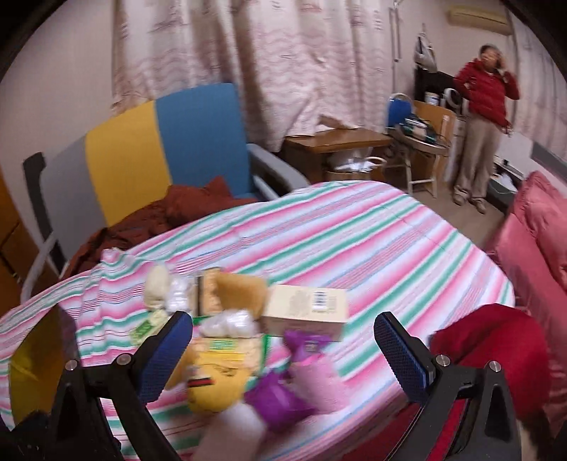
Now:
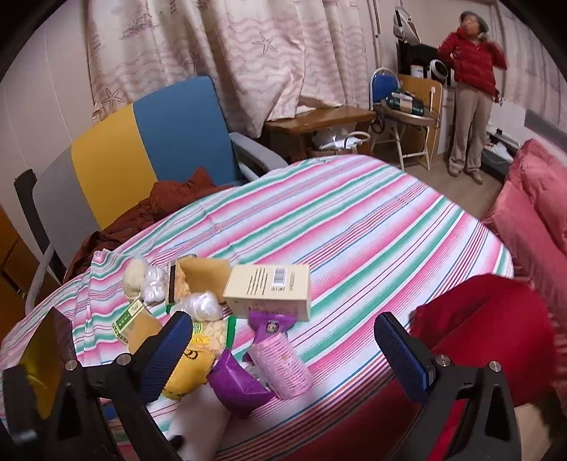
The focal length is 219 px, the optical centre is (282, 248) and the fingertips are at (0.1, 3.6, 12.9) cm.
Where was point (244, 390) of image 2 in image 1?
[286, 407]
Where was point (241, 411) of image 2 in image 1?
[279, 427]
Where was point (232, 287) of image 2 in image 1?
[272, 307]
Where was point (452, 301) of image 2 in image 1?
[465, 327]
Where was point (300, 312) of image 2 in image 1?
[335, 334]
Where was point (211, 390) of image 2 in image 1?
[249, 407]
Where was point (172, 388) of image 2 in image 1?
[209, 406]
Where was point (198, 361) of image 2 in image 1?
[236, 378]
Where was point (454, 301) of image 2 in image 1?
[467, 327]
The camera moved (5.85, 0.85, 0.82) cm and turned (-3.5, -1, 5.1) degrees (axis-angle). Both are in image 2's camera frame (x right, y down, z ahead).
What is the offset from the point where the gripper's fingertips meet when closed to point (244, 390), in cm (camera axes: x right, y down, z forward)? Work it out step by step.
Same point in image 1: (286, 407)
Lens distortion: too large to triangulate
Estimated depth ≈ 16.9 cm
Right of the camera ≈ -3.6 cm
Down from the camera ≈ 13.1 cm
From the fingertips = (right, down, depth) − fingertips = (-3.6, 13.1, 16.9) − (0.1, 3.6, 12.9) = (-3.7, 9.5, 4.0) cm
Between the fingers? no
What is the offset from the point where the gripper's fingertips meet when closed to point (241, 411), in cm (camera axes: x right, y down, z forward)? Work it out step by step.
Same point in image 1: (279, 427)
Lens distortion: too large to triangulate
Estimated depth ≈ 17.8 cm
Right of the camera ≈ -4.3 cm
Down from the camera ≈ 17.0 cm
From the fingertips = (right, down, depth) − fingertips = (-4.3, 17.0, 17.8) − (0.1, 3.6, 12.9) = (-4.4, 13.4, 4.9) cm
Between the fingers? no
